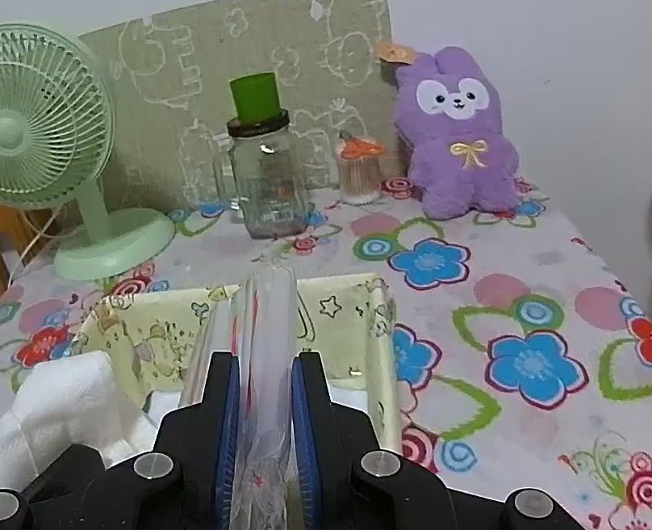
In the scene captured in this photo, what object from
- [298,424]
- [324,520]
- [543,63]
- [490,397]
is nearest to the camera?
[324,520]

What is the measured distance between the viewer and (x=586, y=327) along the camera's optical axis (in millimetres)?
374

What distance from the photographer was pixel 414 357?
1.250 ft

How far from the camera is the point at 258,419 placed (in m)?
0.115

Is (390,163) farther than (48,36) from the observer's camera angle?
Yes

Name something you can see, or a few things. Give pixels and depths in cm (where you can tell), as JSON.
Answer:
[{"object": "tabletop", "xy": [533, 304], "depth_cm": 41.4}, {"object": "clear plastic bag", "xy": [263, 360]}]

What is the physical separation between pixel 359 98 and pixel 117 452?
1.975ft

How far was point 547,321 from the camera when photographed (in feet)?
1.283

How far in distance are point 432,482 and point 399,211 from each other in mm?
543

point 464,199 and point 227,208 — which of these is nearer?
point 464,199

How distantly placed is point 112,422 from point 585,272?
444 millimetres

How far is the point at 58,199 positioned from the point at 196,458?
20.28 inches

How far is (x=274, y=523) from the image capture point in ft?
0.344

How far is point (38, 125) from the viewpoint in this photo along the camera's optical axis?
0.421 m

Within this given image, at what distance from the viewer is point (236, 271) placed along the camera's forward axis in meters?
0.536

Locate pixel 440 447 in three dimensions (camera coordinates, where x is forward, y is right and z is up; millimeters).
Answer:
(304, 77, -118)

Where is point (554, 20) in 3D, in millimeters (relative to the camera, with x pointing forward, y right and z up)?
(588, 334, 335)

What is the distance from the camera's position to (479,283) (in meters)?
0.450
